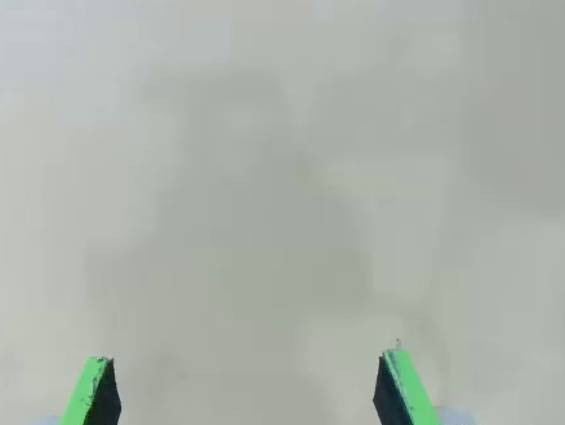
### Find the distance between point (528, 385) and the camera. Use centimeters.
approx. 23.8 cm

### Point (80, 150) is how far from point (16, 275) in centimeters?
approx. 8.9 cm

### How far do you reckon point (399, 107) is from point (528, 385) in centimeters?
approx. 18.2 cm

